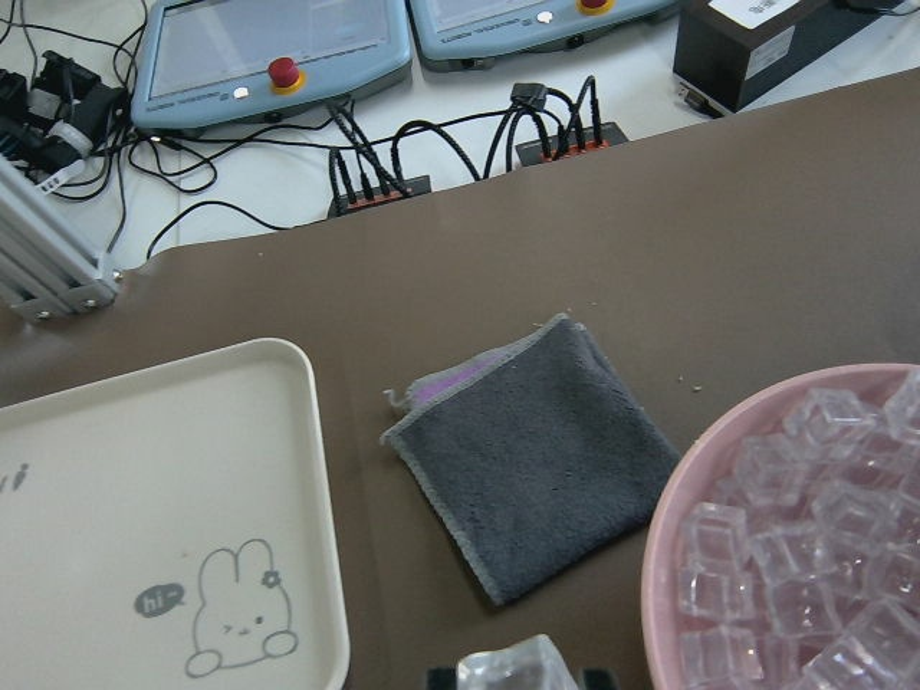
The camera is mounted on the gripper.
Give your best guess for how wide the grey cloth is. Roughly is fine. 12 centimetres
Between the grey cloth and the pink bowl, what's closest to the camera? the pink bowl
